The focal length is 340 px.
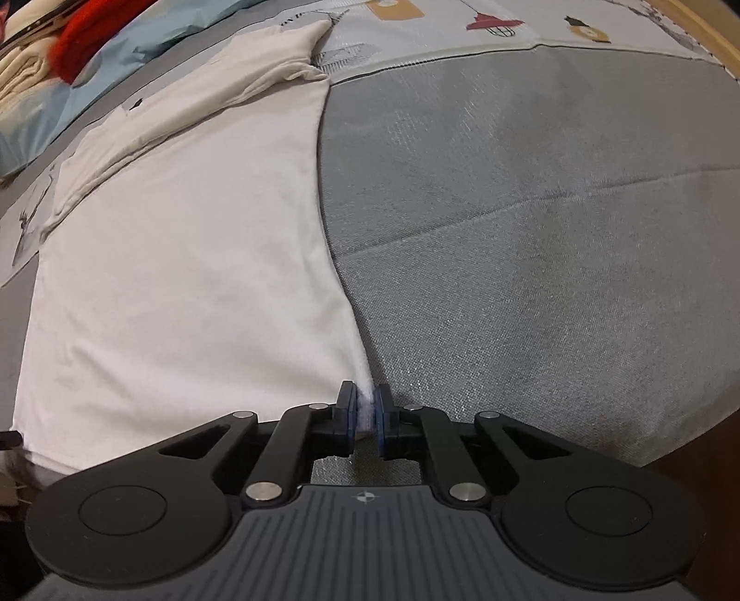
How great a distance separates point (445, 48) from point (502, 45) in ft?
0.20

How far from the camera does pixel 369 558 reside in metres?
0.04

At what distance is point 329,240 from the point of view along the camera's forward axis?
0.22 metres

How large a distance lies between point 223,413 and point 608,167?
32.0 centimetres

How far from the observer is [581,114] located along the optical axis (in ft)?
0.71

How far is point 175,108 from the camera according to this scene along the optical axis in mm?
346

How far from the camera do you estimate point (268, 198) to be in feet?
0.80

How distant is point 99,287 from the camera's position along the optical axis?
0.27 metres

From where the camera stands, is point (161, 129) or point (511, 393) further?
point (161, 129)

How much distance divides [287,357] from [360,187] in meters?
0.13

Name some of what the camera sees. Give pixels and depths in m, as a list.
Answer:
- grey bedspread (531, 208): 0.198 m
- patterned sheet (462, 27): 0.289 m

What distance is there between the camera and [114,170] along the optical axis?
1.118 feet

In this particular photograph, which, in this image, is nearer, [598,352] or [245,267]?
[598,352]

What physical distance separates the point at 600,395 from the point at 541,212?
118mm

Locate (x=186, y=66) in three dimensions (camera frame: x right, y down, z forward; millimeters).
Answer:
(-308, -418, 421)

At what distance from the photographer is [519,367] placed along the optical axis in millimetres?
170

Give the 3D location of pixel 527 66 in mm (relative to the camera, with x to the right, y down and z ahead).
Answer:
(156, -237, 247)

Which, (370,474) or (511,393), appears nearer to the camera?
(370,474)
